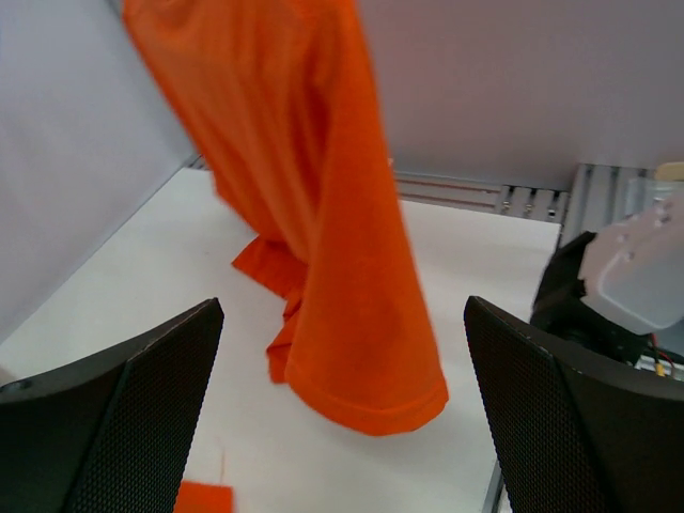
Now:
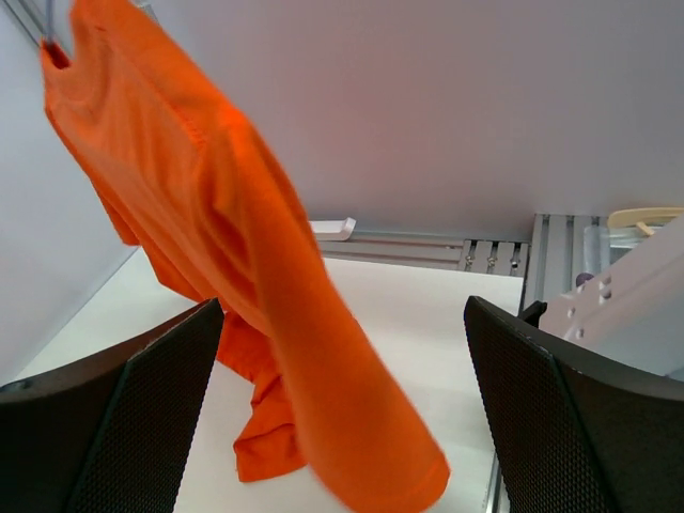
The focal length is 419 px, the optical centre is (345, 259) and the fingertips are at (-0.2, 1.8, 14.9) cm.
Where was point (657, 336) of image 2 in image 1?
out of view
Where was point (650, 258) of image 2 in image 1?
out of view
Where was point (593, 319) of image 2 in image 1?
[648, 241]
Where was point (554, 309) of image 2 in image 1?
[604, 236]
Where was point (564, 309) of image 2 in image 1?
[615, 235]
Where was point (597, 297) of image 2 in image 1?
[653, 222]
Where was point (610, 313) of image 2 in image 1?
[669, 235]
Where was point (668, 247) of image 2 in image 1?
out of view
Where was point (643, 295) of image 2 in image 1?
out of view
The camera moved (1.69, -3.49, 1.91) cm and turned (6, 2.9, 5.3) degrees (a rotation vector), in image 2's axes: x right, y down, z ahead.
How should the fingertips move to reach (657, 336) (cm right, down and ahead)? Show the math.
In image 1: out of view, so can't triangulate
Estimated depth ≈ 21.2 cm
Right of the camera ≈ 16.0 cm
Down from the camera ≈ 3.9 cm
Offset = (right, down, depth) - fingertips = (16.0, 3.9, 21.2) - (-0.2, 1.8, 14.9) = (16.2, 2.1, 6.3) cm
Is that point where the fingertips would close? no
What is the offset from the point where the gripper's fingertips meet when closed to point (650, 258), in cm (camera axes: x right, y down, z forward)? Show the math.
In image 1: out of view, so can't triangulate
Estimated depth ≈ 20.7 cm
Right of the camera ≈ 15.3 cm
Down from the camera ≈ -0.1 cm
Offset = (right, down, depth) - fingertips = (15.3, -0.1, 20.7) - (-0.2, 1.8, 14.9) = (15.5, -1.9, 5.8) cm
Is that point where the fingertips would close? no
